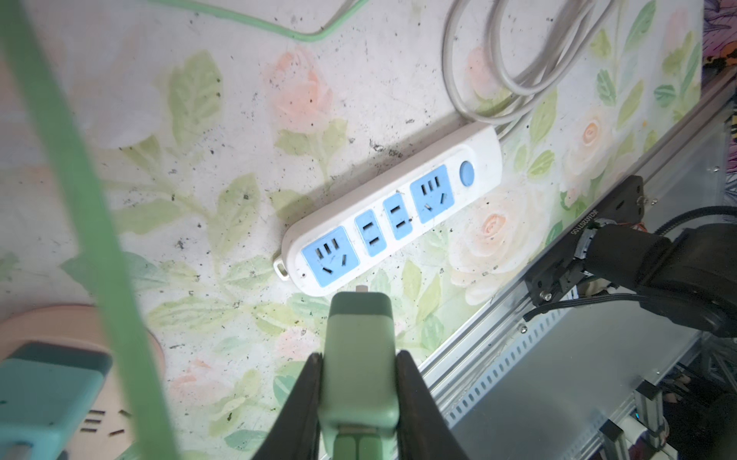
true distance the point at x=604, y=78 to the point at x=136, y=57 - 412 millimetres.
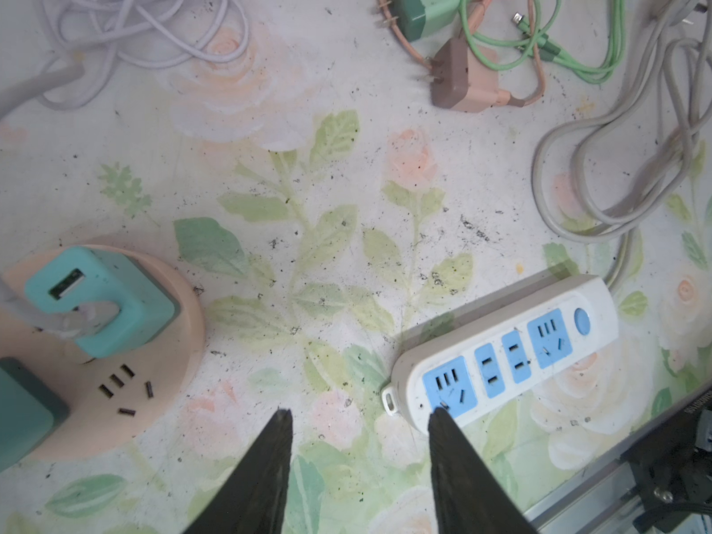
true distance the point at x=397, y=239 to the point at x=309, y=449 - 152 millimetres.
